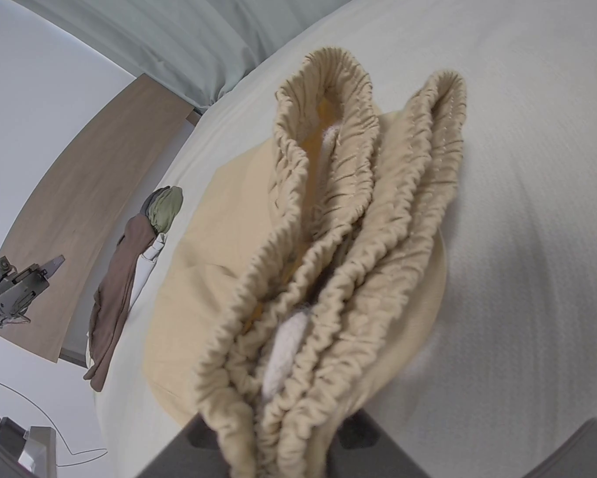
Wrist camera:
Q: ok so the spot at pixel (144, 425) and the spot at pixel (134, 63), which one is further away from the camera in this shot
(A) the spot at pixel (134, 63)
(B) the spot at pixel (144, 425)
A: A
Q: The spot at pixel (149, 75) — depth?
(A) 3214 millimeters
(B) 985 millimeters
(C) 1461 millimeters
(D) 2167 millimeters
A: B
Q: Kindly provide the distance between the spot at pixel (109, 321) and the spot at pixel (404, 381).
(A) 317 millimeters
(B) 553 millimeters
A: B
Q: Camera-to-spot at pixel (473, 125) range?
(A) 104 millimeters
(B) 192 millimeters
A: A
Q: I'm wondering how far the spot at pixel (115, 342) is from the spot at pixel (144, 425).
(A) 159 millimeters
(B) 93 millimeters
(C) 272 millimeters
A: C
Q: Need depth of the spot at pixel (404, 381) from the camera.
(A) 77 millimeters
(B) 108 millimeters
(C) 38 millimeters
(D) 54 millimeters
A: A
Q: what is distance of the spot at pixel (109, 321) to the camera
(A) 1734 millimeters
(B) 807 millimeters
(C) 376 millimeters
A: C
